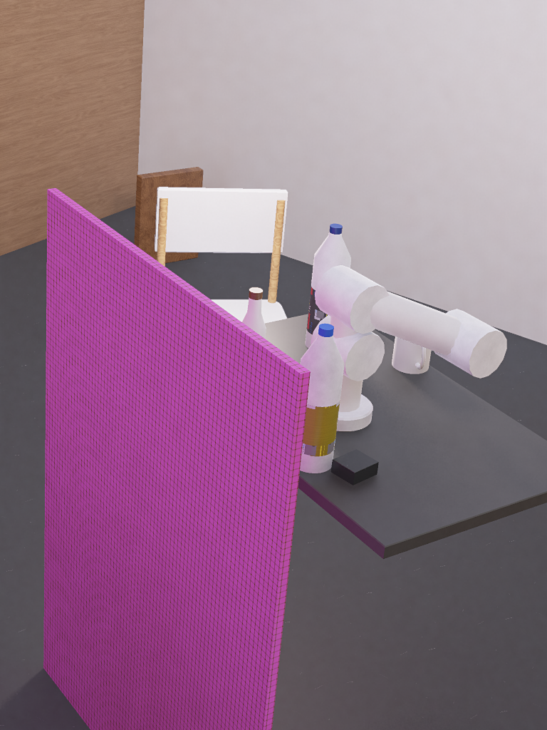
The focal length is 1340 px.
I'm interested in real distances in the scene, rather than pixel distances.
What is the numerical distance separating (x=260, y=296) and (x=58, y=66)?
3118 mm

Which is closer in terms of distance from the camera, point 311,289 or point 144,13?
point 311,289

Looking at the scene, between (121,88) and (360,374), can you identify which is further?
(121,88)

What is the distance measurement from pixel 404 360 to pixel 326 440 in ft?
1.731

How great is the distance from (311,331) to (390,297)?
0.458m

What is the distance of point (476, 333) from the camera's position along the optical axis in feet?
9.161

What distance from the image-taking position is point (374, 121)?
5.595 meters

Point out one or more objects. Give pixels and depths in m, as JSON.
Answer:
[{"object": "bottle", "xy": [322, 401], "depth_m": 2.675}]

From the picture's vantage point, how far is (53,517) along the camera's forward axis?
320.7 centimetres

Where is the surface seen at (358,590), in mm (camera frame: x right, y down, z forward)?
(245, 649, 3869)

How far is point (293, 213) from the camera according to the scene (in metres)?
5.992

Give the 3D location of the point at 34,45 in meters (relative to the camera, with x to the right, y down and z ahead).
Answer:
(-0.992, -1.327, 5.584)

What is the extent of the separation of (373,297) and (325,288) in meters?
0.106

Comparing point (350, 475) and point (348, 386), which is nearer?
point (350, 475)

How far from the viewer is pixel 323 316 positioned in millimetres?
3211

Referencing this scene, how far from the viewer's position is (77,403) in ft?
9.716

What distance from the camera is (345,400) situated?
2908 millimetres

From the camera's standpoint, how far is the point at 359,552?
4.043 m
